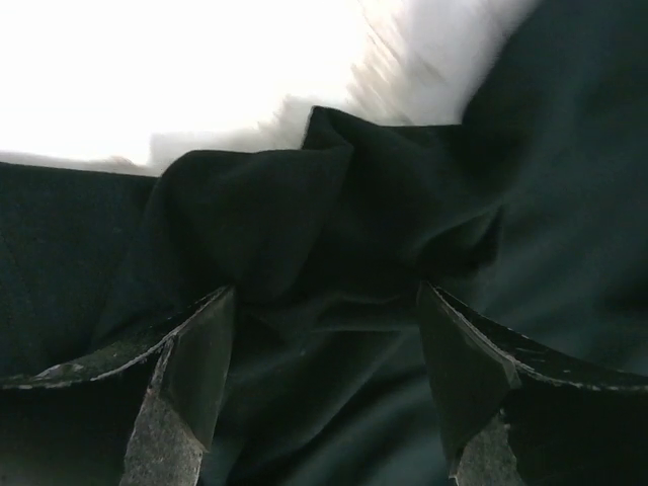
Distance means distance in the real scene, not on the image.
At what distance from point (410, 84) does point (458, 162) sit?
32 millimetres

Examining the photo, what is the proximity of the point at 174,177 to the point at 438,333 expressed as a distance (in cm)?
9.5

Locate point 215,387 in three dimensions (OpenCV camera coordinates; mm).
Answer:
(-35, 44, 121)

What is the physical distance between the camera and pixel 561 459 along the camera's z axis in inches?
2.40

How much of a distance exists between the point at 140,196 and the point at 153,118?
0.03 metres

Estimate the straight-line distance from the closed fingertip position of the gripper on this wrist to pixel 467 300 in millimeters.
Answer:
54

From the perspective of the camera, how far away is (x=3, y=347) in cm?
12.8

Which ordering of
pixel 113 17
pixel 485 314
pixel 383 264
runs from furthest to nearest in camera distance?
pixel 485 314
pixel 383 264
pixel 113 17

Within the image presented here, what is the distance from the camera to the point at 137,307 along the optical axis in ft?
0.43

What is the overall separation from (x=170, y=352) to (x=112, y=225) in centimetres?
6.2

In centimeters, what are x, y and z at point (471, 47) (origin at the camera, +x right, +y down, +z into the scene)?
(4.9, -6.9, 13.6)

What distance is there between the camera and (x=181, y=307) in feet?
0.44

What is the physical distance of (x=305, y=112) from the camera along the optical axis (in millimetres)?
134

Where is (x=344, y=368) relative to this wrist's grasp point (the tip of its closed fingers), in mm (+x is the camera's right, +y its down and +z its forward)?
(8, 30, 7)

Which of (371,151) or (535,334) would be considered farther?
(535,334)

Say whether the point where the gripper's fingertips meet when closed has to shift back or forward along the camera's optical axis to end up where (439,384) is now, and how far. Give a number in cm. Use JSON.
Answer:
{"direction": "back", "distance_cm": 3.0}

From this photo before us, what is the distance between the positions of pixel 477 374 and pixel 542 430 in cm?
2.7

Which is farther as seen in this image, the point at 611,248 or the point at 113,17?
the point at 611,248

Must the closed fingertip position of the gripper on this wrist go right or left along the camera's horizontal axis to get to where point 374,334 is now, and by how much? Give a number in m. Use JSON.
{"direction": "right", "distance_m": 0.019}

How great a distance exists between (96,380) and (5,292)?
9.1 cm

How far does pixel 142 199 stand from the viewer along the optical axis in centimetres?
12.9

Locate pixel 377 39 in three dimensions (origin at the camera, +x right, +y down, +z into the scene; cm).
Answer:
(1.6, -6.7, 13.0)

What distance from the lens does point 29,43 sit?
0.11 meters

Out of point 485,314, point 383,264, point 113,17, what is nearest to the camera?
point 113,17

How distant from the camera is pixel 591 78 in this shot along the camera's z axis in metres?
0.14

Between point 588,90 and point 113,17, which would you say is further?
point 588,90

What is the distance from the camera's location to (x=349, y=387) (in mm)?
158
